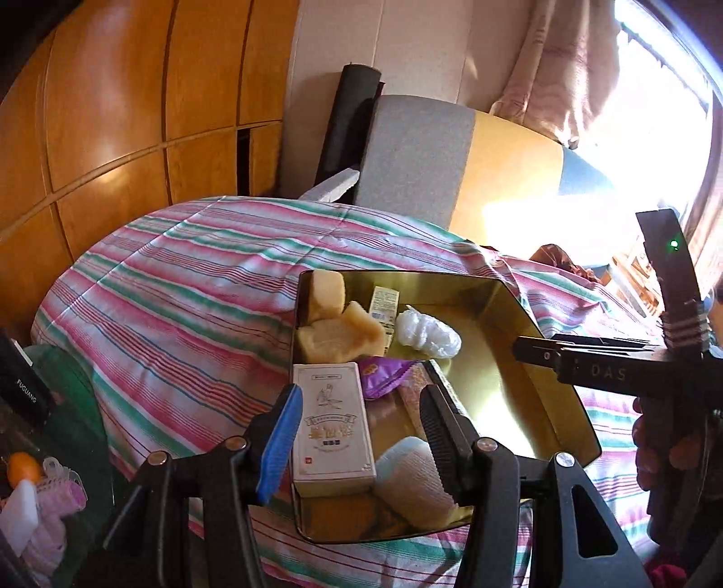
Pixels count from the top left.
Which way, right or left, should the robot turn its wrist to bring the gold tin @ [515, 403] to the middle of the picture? right
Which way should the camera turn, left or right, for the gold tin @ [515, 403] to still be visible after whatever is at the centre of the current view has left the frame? right
